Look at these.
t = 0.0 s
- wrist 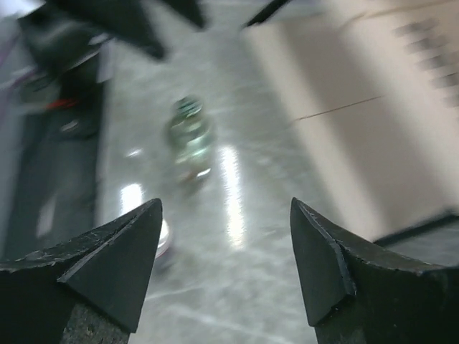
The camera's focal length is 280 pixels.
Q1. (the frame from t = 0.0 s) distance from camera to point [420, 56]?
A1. Approximately 30.6 cm.

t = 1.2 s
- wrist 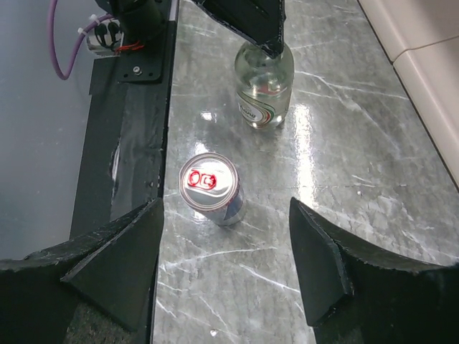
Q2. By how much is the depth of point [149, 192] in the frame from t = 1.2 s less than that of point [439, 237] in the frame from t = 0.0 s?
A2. 9.3 cm.

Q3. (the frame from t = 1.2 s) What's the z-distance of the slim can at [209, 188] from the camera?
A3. Approximately 23.8 cm.

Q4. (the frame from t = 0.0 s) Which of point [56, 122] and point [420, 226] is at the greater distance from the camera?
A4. Point [56, 122].

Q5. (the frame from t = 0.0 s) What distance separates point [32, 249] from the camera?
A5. Approximately 38.4 cm.

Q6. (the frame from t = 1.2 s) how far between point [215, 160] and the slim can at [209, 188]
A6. Approximately 2.5 cm.

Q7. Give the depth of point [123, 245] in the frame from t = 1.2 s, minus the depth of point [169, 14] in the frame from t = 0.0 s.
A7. -49.9 cm.

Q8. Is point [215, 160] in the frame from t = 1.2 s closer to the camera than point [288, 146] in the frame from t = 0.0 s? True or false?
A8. True.

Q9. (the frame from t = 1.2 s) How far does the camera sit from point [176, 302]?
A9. Approximately 34.1 cm.

